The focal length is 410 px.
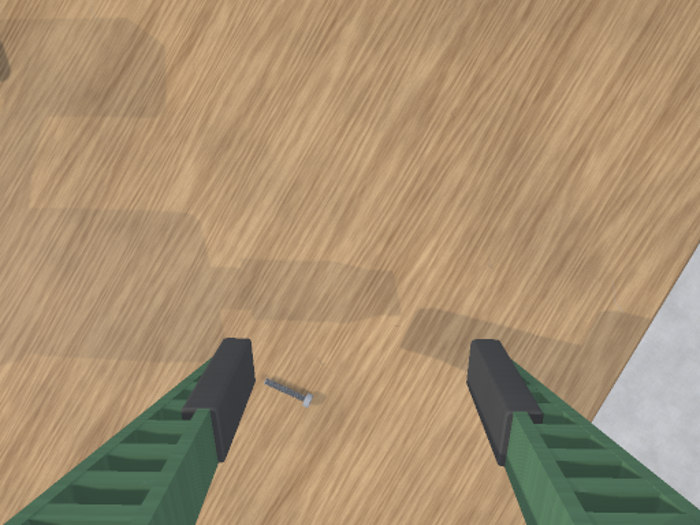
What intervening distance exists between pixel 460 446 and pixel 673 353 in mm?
991

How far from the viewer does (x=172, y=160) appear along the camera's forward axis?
190 mm

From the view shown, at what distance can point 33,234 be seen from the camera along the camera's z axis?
0.20 metres

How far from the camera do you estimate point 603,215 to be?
170 millimetres

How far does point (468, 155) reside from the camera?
0.18 meters

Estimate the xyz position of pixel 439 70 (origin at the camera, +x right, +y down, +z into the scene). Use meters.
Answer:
(0.040, -0.085, 0.179)

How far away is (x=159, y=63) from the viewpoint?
192 mm

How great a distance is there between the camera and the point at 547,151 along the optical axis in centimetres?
17.3

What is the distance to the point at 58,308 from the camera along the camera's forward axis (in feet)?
0.63

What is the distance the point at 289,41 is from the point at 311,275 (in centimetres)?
10.8

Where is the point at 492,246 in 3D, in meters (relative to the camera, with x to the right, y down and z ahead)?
(0.061, -0.007, 0.174)

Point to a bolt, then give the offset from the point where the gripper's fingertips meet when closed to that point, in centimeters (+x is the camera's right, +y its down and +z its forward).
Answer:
(290, 393), offset (-2.9, 2.5, 4.7)

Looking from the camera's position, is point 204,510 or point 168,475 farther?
point 204,510

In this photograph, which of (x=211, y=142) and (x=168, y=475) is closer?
(x=168, y=475)

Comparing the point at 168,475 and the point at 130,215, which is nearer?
the point at 168,475

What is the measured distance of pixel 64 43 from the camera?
19.8 centimetres

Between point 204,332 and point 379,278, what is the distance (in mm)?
84

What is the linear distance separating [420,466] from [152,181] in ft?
0.58
